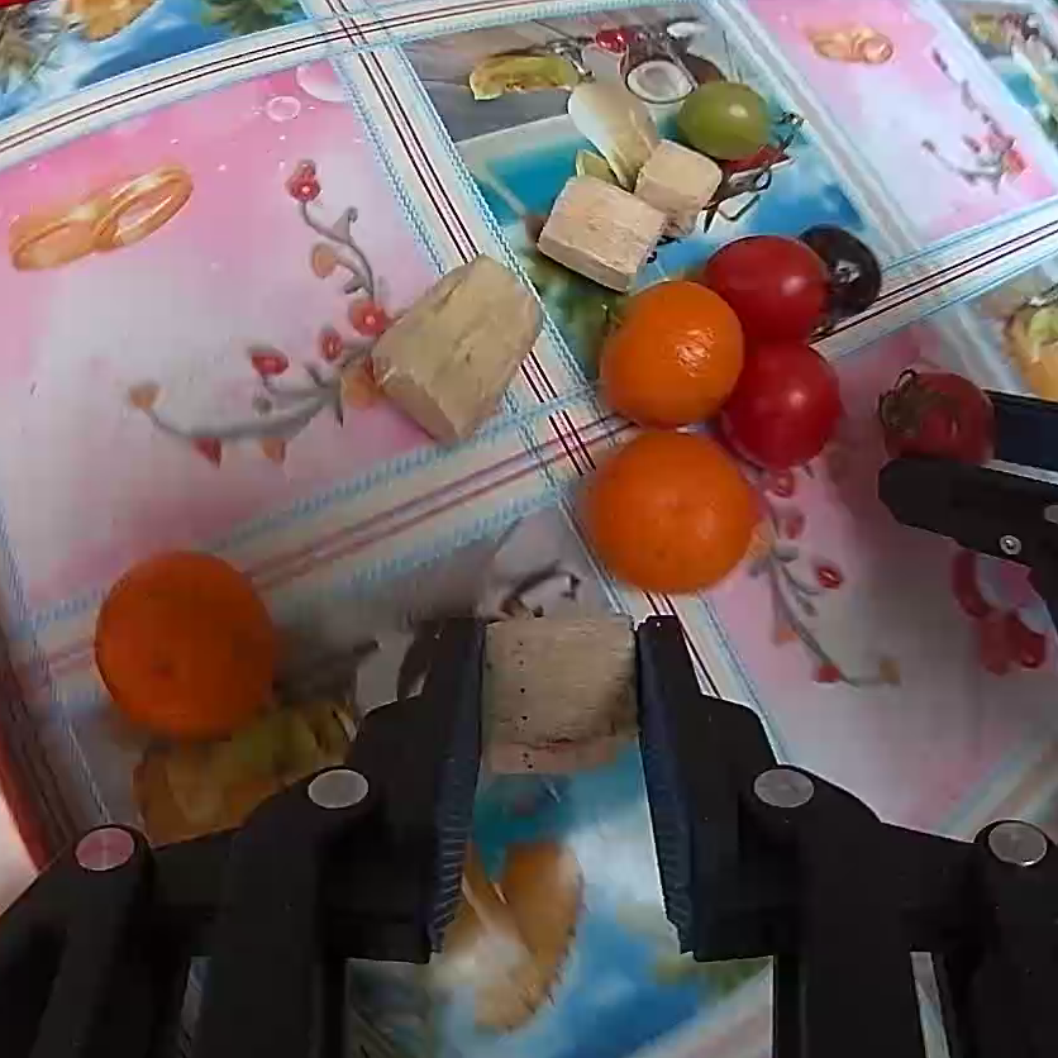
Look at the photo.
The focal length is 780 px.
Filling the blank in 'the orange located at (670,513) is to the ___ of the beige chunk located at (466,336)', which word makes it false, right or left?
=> left
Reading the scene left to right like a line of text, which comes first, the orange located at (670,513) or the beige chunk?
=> the beige chunk
